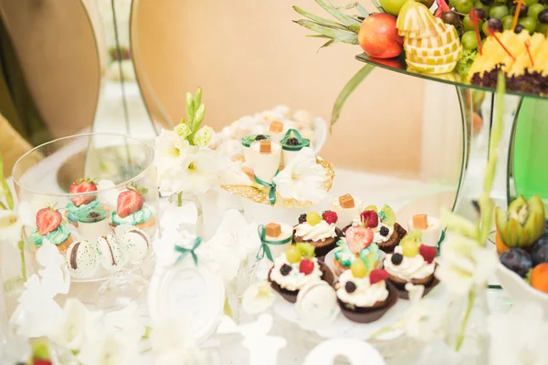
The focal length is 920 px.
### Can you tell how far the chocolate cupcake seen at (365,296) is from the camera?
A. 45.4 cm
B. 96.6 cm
B

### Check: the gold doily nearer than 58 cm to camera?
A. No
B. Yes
A

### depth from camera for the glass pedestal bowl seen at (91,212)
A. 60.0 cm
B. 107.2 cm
B

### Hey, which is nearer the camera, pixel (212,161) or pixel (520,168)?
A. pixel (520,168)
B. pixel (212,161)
B

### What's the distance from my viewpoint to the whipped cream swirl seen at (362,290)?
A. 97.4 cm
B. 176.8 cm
A

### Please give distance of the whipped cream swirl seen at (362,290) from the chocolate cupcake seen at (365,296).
1.0 cm.

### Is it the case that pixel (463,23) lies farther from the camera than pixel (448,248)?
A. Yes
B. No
A

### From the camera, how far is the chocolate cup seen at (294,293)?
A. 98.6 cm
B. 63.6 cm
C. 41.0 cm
A

